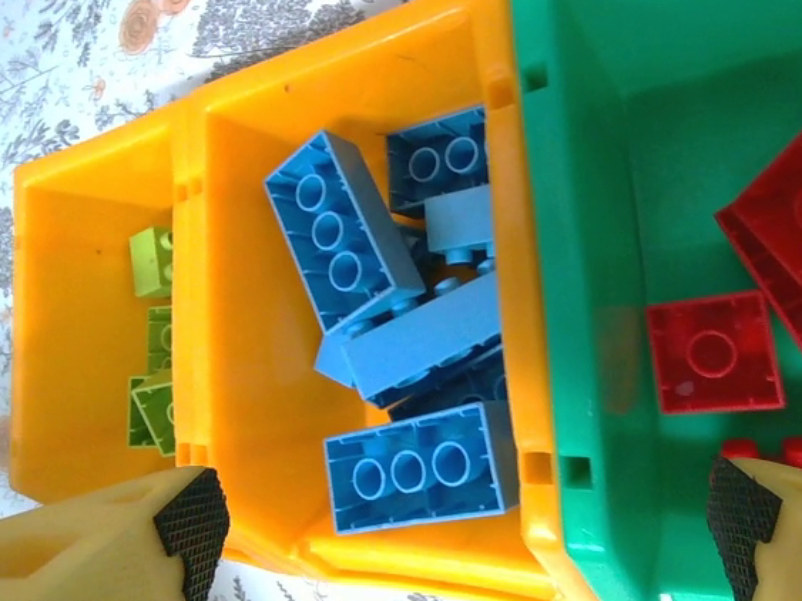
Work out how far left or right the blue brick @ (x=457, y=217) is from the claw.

Left by 0.1cm.

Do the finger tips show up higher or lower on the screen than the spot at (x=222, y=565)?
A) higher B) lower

A) higher

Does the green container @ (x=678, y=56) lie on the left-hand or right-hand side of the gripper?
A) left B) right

B) right

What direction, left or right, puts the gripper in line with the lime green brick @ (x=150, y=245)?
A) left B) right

A) left

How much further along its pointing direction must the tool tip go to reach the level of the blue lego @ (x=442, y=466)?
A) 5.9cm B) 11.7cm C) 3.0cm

A) 5.9cm

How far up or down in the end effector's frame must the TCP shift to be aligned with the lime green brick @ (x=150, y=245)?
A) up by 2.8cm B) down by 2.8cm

B) down by 2.8cm

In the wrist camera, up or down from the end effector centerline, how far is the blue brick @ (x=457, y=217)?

Up by 1.1cm.

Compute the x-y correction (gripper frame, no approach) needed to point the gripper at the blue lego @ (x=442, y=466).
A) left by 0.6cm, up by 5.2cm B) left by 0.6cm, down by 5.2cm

B) left by 0.6cm, down by 5.2cm

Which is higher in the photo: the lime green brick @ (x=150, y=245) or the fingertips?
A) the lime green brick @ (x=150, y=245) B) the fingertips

A) the lime green brick @ (x=150, y=245)

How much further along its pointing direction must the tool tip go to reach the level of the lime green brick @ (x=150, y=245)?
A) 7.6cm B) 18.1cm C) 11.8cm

B) 18.1cm

